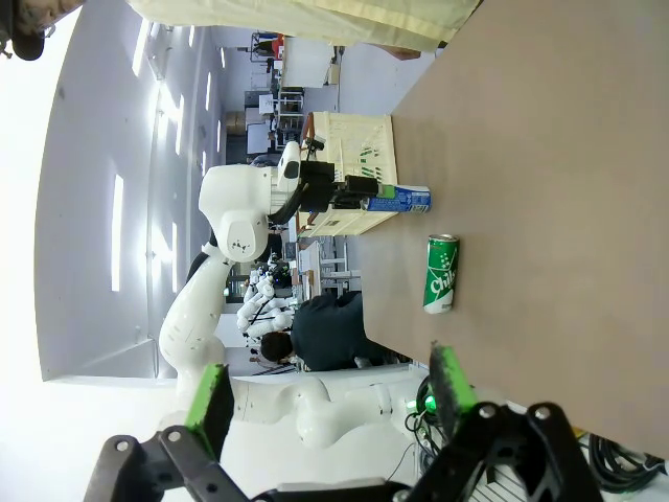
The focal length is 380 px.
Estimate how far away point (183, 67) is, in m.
4.391
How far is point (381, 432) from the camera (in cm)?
158.0
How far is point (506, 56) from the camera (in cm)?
43.9
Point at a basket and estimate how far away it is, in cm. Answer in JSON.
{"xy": [359, 140], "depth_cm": 86.3}
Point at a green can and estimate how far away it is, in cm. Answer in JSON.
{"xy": [442, 246], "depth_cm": 60.9}
